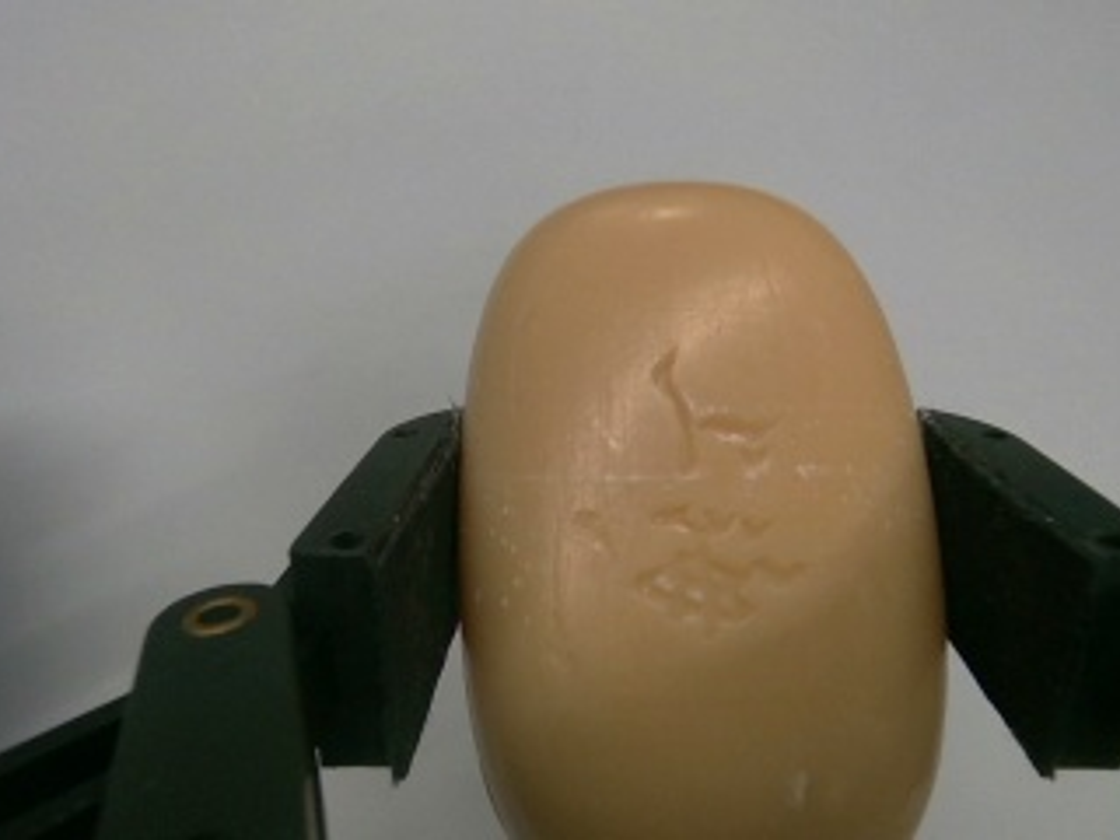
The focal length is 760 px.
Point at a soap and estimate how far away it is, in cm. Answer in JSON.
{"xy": [705, 593], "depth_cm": 7.7}
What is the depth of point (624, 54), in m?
0.28
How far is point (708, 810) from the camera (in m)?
0.07
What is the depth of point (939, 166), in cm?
26.3
